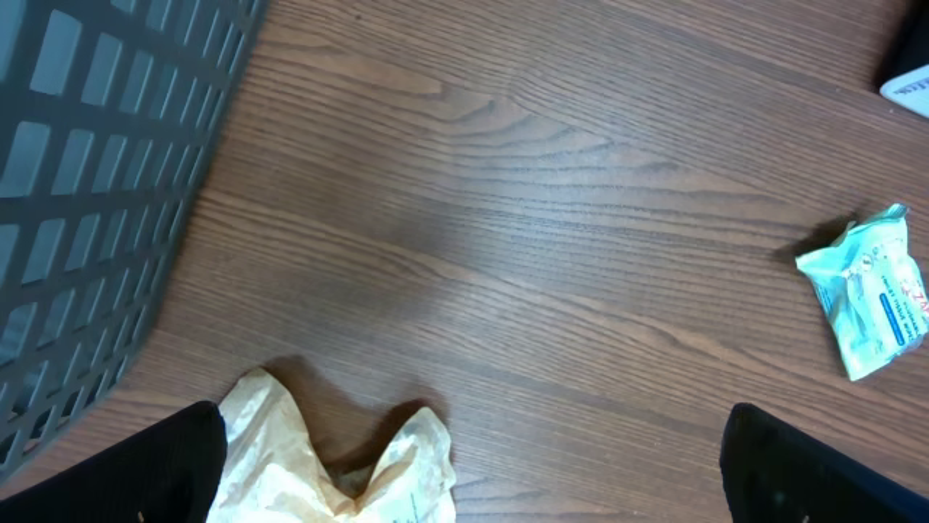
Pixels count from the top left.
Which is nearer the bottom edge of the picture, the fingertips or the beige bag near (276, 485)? the beige bag near (276, 485)
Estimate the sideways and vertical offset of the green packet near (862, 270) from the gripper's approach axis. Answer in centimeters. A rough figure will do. right by 29 cm; down by 9 cm
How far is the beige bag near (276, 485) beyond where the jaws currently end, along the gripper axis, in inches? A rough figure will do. 6 in
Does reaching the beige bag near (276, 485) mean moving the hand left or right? left
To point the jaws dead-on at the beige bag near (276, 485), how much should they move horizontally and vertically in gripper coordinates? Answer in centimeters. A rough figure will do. left by 13 cm; down by 20 cm
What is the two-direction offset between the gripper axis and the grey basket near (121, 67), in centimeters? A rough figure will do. left by 14 cm; up by 6 cm
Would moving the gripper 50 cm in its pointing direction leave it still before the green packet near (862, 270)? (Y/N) N
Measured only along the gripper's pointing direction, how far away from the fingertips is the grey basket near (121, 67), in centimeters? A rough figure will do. 13 cm
